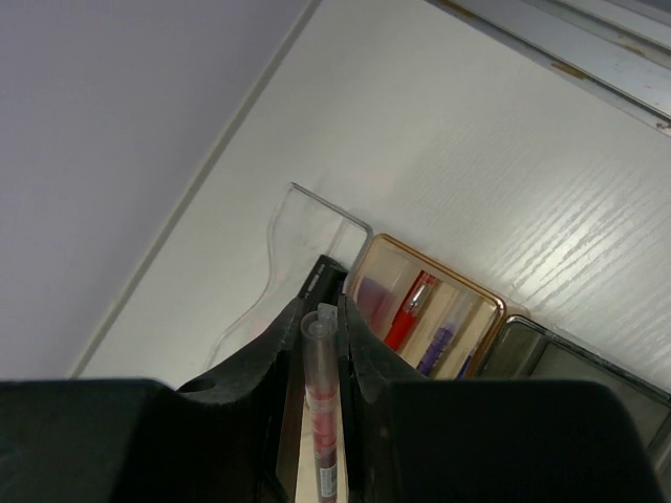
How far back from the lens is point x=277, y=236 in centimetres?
37.6 cm

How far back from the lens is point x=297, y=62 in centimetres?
40.0 cm

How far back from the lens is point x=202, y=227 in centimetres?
44.9 cm

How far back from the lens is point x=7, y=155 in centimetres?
36.2 cm

